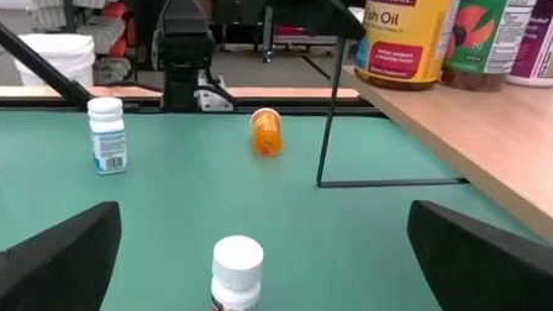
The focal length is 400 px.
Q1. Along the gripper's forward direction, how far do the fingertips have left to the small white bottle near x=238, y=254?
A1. About 13 centimetres.

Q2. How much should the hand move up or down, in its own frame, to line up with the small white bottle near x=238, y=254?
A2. Down 11 centimetres.

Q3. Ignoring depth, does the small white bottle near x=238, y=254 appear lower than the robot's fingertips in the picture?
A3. Yes.

